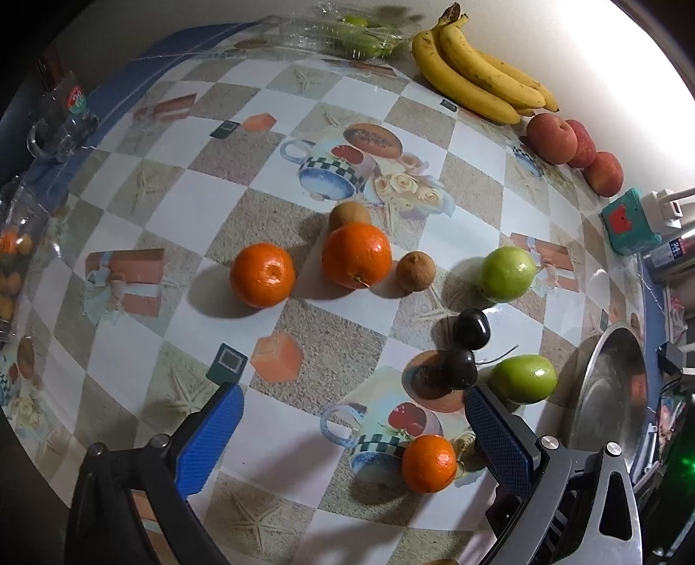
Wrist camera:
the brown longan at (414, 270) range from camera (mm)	158
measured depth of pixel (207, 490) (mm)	126
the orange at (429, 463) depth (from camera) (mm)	123
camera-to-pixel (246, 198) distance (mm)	174
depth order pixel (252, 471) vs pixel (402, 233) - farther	pixel (402, 233)
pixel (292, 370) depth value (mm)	154
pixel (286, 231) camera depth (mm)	173
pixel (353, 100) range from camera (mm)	211
